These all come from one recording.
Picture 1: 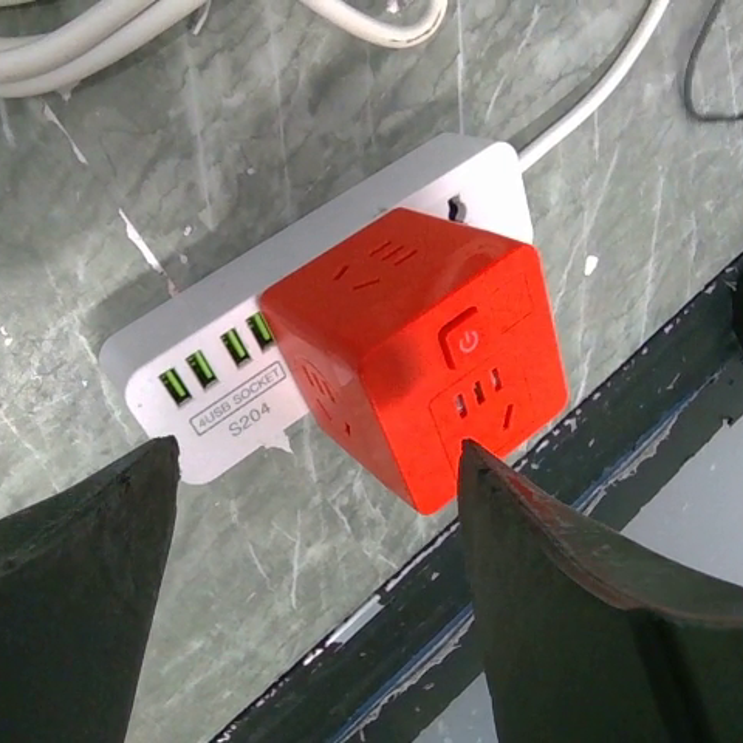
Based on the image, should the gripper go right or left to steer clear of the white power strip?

Right.

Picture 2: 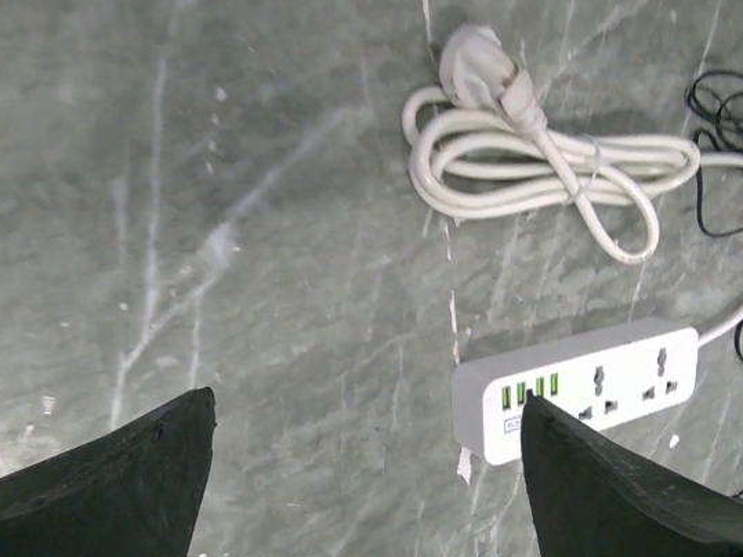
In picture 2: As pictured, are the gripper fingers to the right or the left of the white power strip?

Left.

